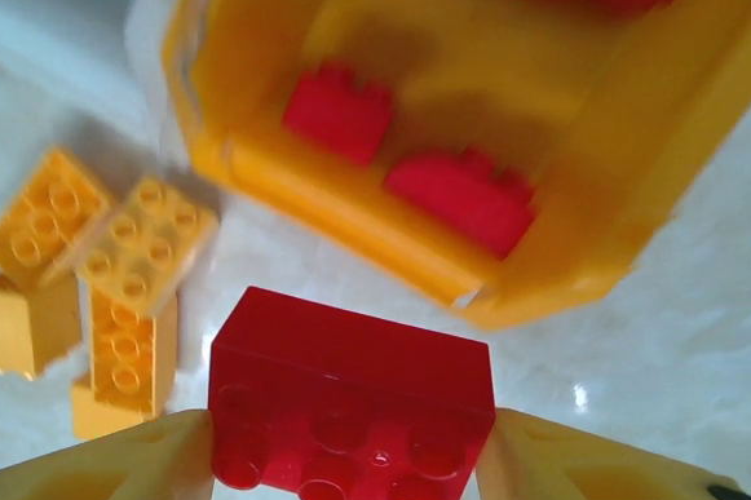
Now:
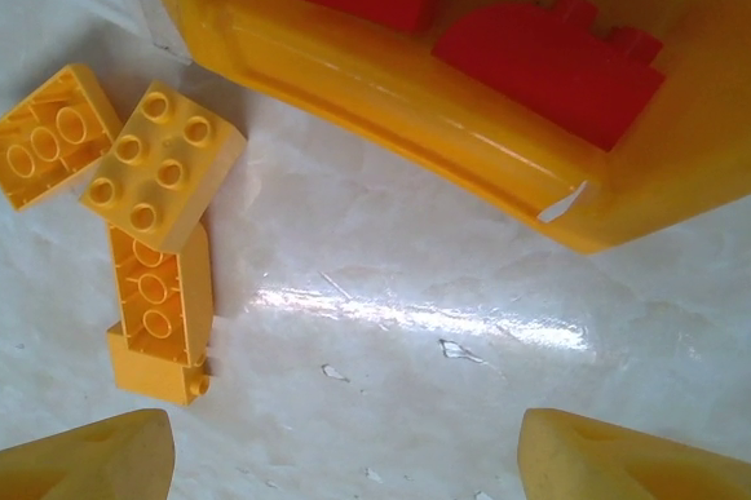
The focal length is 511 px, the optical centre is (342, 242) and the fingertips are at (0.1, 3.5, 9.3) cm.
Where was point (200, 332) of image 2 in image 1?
[164, 386]
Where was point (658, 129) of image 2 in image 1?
[533, 251]
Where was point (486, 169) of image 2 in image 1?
[416, 267]
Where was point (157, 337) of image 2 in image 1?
[122, 391]
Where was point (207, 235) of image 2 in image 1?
[177, 302]
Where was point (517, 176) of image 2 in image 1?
[437, 272]
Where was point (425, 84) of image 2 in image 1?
[375, 204]
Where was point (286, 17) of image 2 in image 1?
[275, 150]
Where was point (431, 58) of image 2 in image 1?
[381, 184]
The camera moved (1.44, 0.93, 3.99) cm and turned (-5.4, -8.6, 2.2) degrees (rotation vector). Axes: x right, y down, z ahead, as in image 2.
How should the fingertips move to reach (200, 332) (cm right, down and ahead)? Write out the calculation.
Match in image 1: (164, 386)
Lens distortion: small
Corrected for the turn = (164, 386) rotated by (5.4, 8.6, -2.2) degrees = (254, 336)
Parallax in x = 254 - 200 = 54 px
Pixels from centre = 254 - 342 = -88 px
Depth = (focal length * move right - pixels from centre * move ahead) / parallax = (511 * 1.44 - (-88) * 3.99) / 54 = (735.84 - (-351.12)) / 54 = 1086.96 / 54 = 20.1 cm
Right of the camera = (x - centre x) * depth / focal length = (200 - 342) * 20.1 / 511 = -5.6 cm
Down from the camera = (y - centre y) * depth / focal length = (332 - 242) * 20.1 / 511 = 3.5 cm
From the fingertips = (right, down, depth) - fingertips = (-5.6, 3.5, 20.1) - (0.1, 3.5, 9.3) = (-5.7, 0.0, 10.8) cm
Between the fingers? no
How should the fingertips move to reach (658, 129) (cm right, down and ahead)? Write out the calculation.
Match in image 1: (533, 251)
Lens distortion: small
Corrected for the turn = (533, 251) rotated by (5.4, 8.6, -2.2) degrees = (627, 192)
Parallax in y = 192 - 129 = 63 px
Pixels from centre = 192 - 242 = -50 px
Depth = (focal length * move down - pixels from centre * move ahead) / parallax = (511 * 0.93 - (-50) * 3.99) / 63 = (475.23 - (-199.5)) / 63 = 674.73 / 63 = 10.7 cm
Right of the camera = (x - centre x) * depth / focal length = (658 - 342) * 10.7 / 511 = 6.6 cm
Down from the camera = (y - centre y) * depth / focal length = (129 - 242) * 10.7 / 511 = -2.4 cm
From the fingertips = (right, down, depth) - fingertips = (6.6, -2.4, 10.7) - (0.1, 3.5, 9.3) = (6.5, -5.9, 1.4) cm
Between the fingers? no
